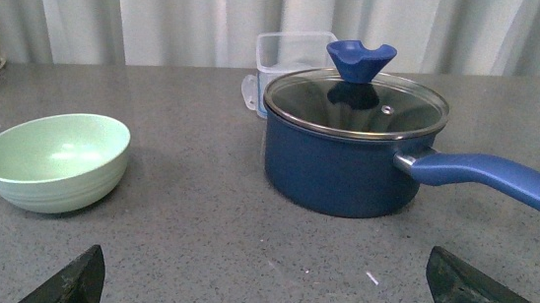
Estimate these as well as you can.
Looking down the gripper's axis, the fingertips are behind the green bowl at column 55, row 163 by 11 in.
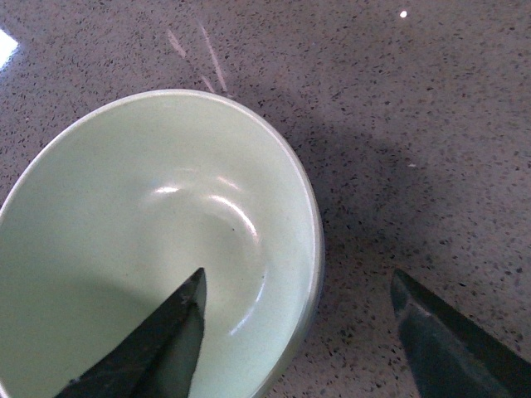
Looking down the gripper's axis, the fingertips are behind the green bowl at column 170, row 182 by 4 in.
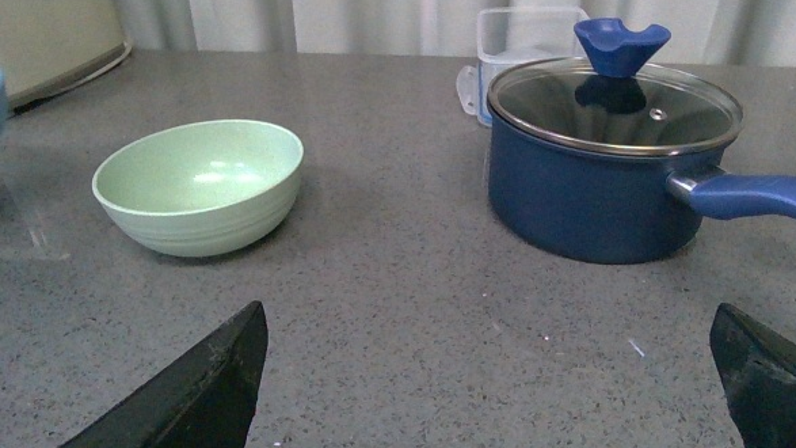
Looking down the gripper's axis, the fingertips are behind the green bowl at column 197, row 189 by 11 in.
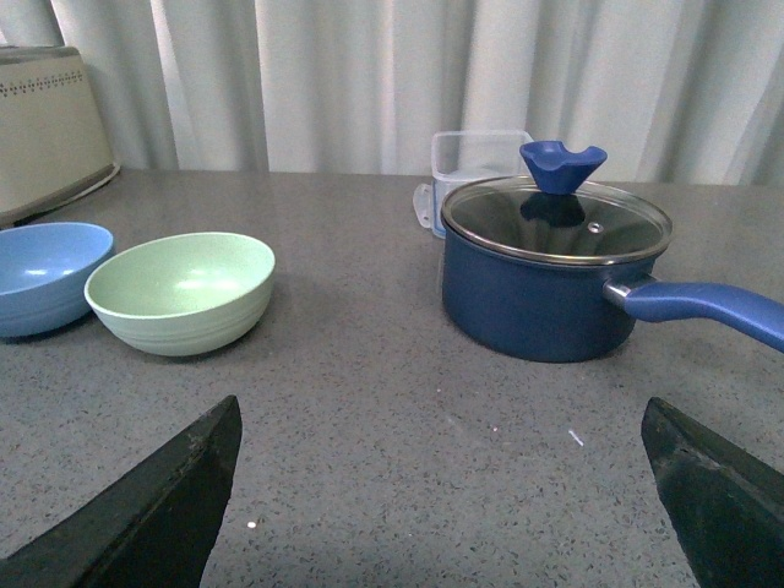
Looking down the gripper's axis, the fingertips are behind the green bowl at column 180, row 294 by 12 in.
